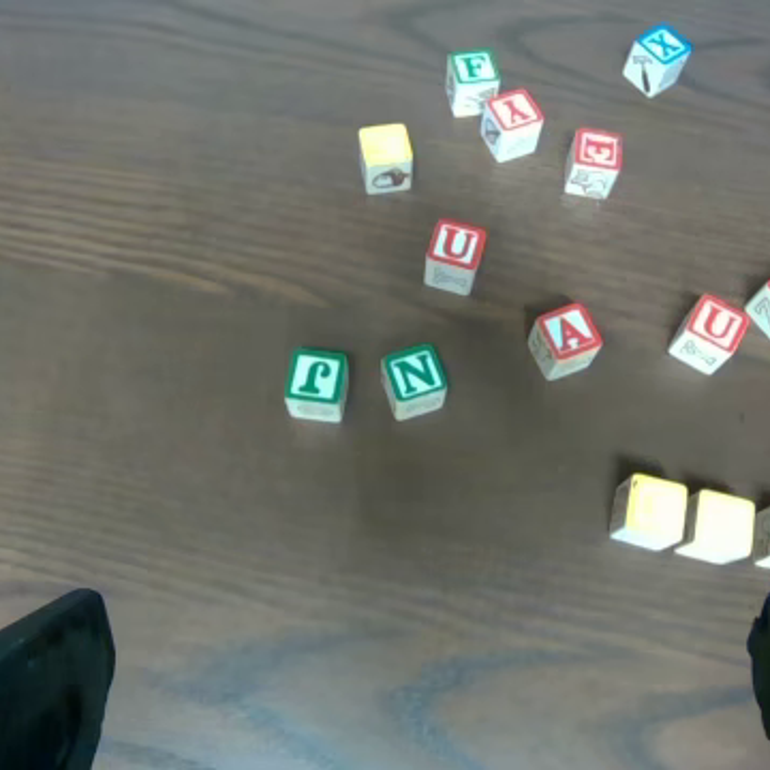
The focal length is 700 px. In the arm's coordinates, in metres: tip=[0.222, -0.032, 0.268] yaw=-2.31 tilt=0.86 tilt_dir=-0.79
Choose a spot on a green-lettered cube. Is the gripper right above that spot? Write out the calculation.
Green-lettered cube: pixel (319, 371)
Going straight down, the gripper lands at: (382, 669)
Gap right in the picture ≈ -0.041 m
Gap up in the picture ≈ 0.148 m
Picture right, in the arm's axes = (cos(yaw), sin(yaw)) = (cos(-2.31), sin(-2.31)) = (-0.674, -0.739)
Picture up, in the arm's axes = (-sin(yaw), cos(yaw)) = (0.739, -0.674)
Move = gap right * picture right + gap up * picture up = -0.041 * (-0.674, -0.739) + 0.148 * (0.739, -0.674) = (0.137, -0.069) m
New position = tip + move = (0.222, -0.032) + (0.137, -0.069) = (0.359, -0.101) m
Length of the move = sqrt(0.137^2 + (-0.069)^2) = 0.153 m
Lined up (within 0.02 m)? 0.153 >= 0.02, so no
